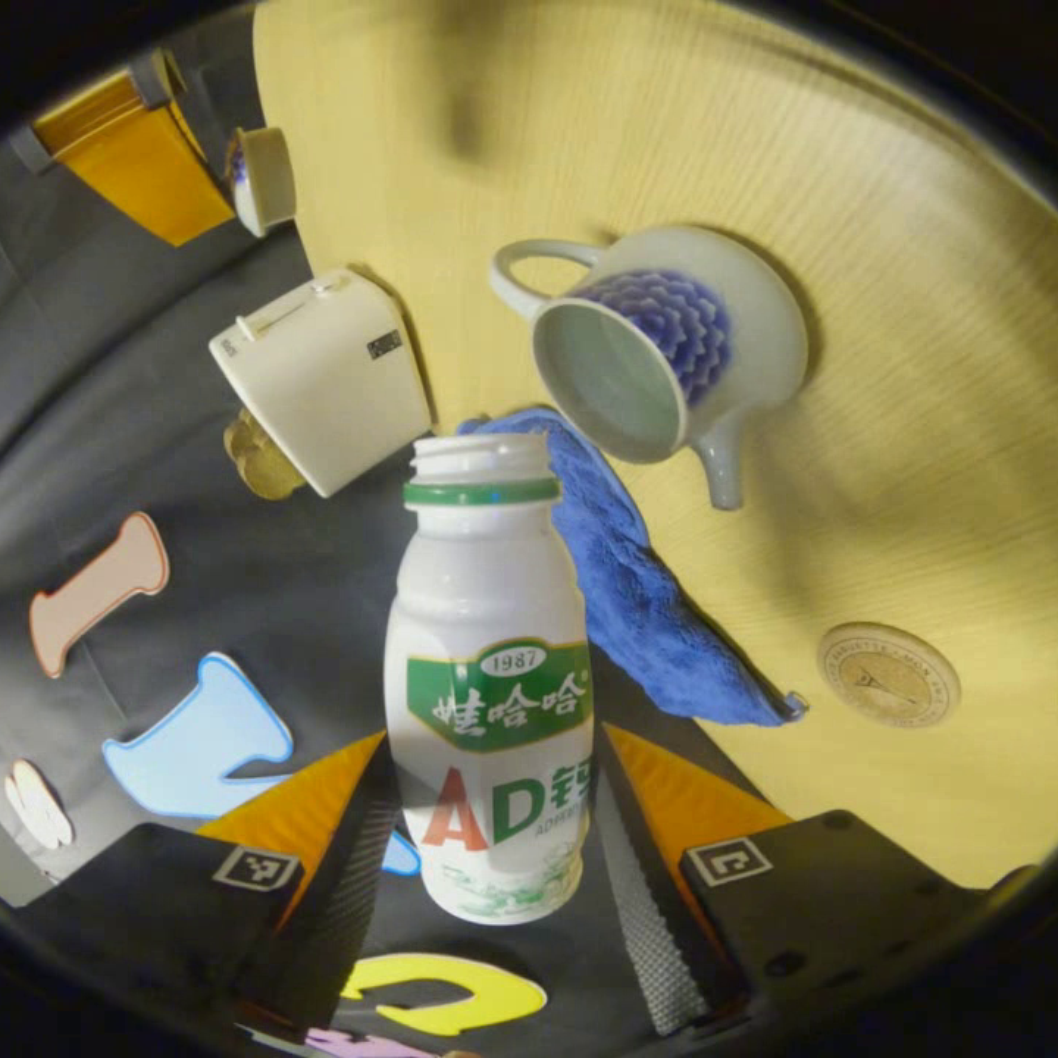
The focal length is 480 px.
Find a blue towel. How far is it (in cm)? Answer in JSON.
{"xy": [666, 648], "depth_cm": 35.9}
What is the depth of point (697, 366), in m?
0.11
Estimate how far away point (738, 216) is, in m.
0.11
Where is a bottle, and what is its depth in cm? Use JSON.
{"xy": [484, 656], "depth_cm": 9.7}
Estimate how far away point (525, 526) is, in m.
0.10
